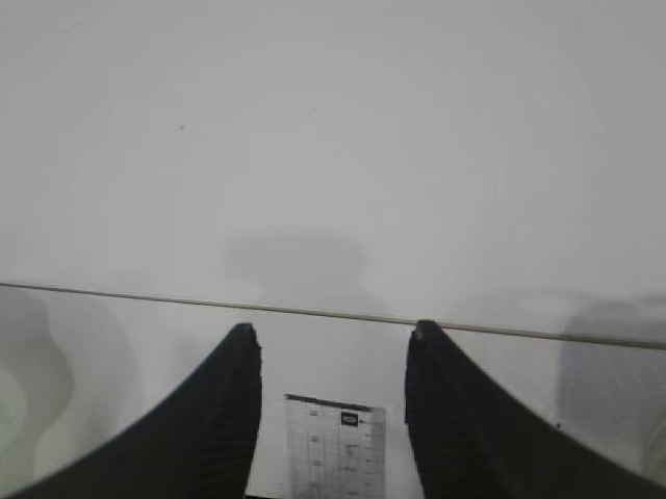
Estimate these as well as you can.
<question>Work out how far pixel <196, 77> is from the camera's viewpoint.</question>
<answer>0.492 metres from the camera.</answer>
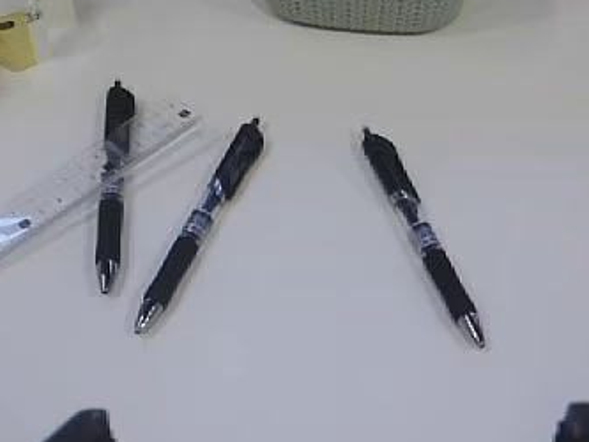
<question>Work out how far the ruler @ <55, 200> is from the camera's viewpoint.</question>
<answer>0.440 metres from the camera.</answer>
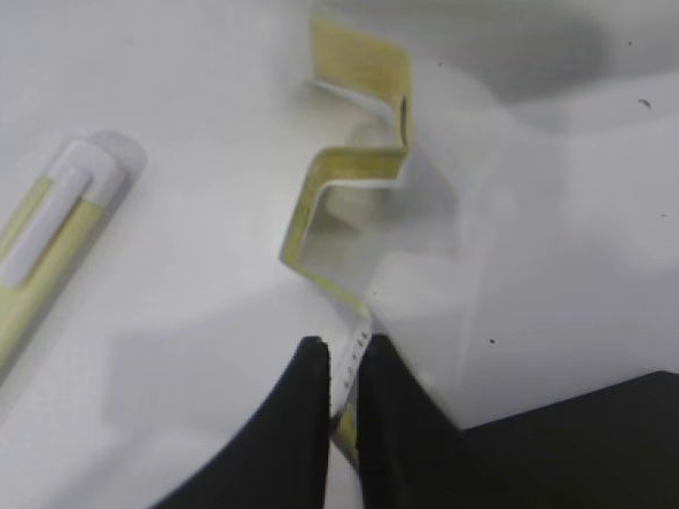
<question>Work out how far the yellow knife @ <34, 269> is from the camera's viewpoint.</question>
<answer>0.129 metres from the camera.</answer>
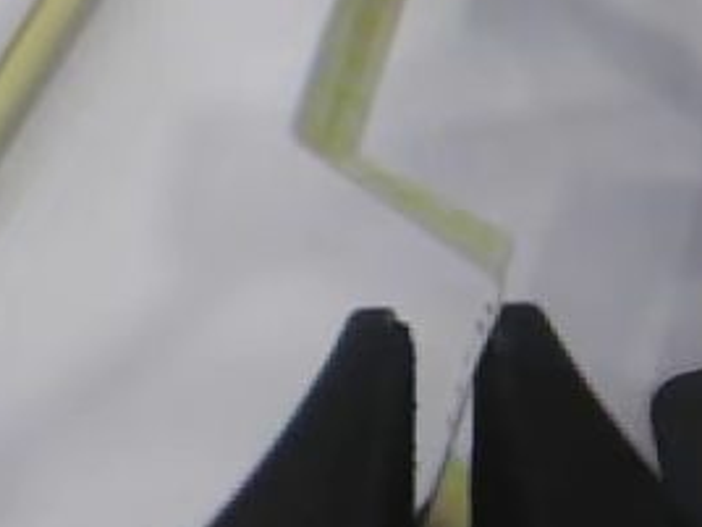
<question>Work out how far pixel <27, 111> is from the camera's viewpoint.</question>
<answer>0.196 metres from the camera.</answer>
